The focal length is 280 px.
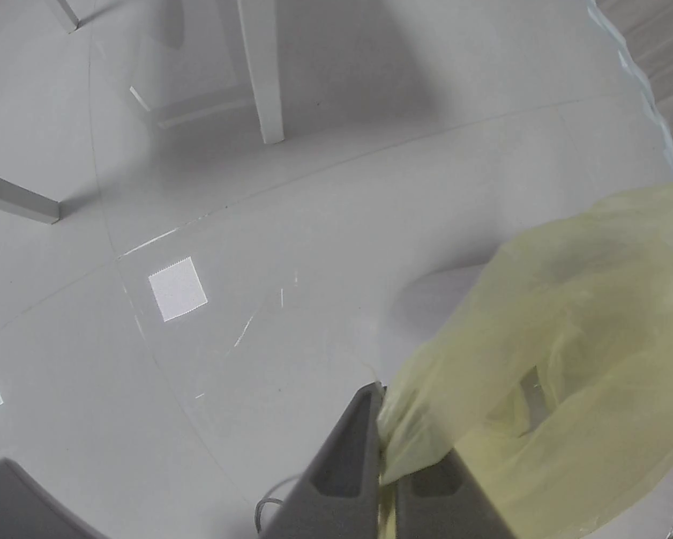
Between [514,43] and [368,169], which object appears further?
[514,43]

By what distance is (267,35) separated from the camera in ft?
0.522

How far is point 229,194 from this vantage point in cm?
32.5

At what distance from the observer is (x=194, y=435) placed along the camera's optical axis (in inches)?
12.30

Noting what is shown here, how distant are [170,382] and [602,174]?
85.9cm

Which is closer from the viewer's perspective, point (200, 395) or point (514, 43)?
point (200, 395)

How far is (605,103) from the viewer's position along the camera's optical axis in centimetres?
43.5

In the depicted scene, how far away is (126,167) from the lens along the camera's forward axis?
0.307 meters

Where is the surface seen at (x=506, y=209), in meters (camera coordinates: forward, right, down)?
(0.375, 0.262, -0.090)

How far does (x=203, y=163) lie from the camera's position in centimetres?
32.1

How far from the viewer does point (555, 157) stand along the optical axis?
39.5 centimetres

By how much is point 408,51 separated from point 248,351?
19.71 inches

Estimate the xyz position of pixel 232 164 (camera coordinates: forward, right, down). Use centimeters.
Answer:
(32.6, -13.3, -12.7)

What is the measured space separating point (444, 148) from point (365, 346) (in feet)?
0.983

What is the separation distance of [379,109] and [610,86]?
0.774 metres

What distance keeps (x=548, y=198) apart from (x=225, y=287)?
52.1 centimetres

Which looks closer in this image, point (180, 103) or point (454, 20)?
point (180, 103)

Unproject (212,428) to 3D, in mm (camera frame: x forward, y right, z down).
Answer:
(316, -158, 198)

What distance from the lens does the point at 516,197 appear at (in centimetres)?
37.8

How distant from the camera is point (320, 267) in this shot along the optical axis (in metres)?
0.337

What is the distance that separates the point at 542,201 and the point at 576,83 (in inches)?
15.53
